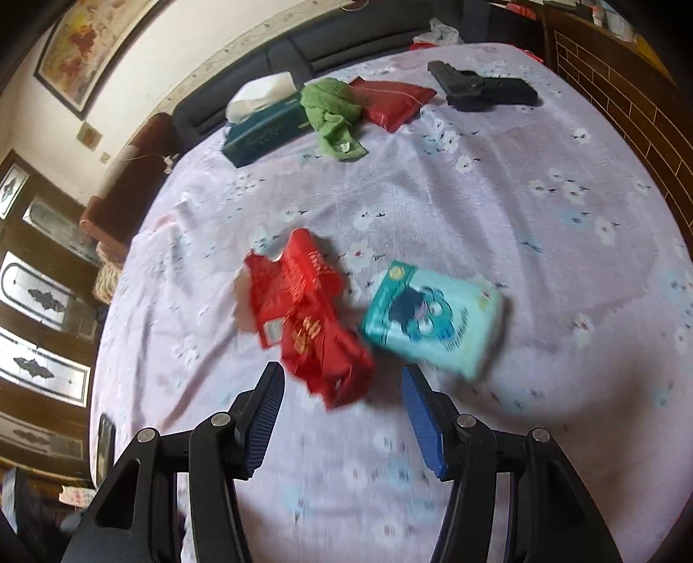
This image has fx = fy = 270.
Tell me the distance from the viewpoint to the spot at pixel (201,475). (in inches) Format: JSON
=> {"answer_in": 2.0}
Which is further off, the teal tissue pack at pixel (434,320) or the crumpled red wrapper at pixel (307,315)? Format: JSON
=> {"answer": "crumpled red wrapper"}
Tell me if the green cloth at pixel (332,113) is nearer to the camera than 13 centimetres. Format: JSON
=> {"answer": false}
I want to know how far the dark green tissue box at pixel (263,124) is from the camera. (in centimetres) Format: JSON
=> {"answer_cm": 29.7}
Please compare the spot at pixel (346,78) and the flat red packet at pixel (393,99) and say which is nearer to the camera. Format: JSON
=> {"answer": "flat red packet at pixel (393,99)"}
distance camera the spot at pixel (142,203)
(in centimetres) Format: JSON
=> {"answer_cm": 123.6}
